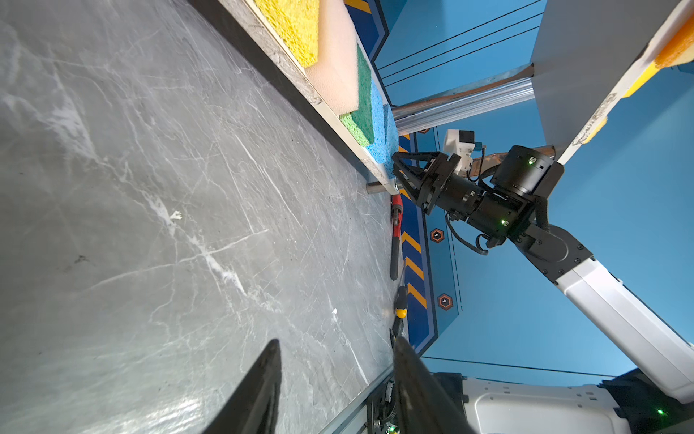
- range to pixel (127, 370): 13.4 cm
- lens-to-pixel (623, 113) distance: 66.5 cm
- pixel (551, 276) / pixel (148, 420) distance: 43.8 cm
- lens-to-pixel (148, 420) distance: 14.0 cm
